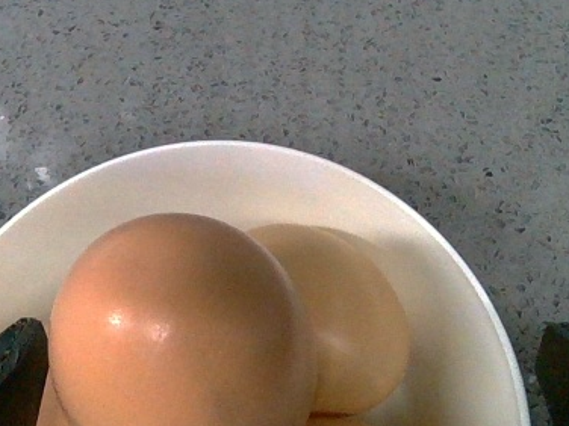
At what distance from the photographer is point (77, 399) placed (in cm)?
8.7

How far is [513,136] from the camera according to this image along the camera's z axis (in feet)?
0.682

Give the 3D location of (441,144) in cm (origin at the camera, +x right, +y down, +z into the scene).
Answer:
(5.2, -2.3, 20.6)

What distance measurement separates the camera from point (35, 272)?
0.441 ft

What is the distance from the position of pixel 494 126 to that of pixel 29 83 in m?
0.168

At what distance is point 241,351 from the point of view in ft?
0.276

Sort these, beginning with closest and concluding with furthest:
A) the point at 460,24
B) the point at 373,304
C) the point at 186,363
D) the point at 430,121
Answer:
the point at 186,363, the point at 373,304, the point at 430,121, the point at 460,24

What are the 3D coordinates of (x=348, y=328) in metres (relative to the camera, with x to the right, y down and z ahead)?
(0.013, 0.024, 0.126)

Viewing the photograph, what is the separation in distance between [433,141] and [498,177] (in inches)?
0.94

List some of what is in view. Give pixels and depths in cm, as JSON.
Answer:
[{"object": "egg", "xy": [180, 348], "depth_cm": 8.2}]

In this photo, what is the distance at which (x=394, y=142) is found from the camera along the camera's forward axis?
0.206 metres

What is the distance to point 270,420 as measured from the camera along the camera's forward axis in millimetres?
88

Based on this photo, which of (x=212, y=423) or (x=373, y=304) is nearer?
(x=212, y=423)

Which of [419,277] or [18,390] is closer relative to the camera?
[18,390]

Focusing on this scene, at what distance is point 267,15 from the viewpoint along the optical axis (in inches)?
9.44

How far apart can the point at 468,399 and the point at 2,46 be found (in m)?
0.210

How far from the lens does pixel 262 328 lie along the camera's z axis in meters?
0.086

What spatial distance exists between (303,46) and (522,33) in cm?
8.4
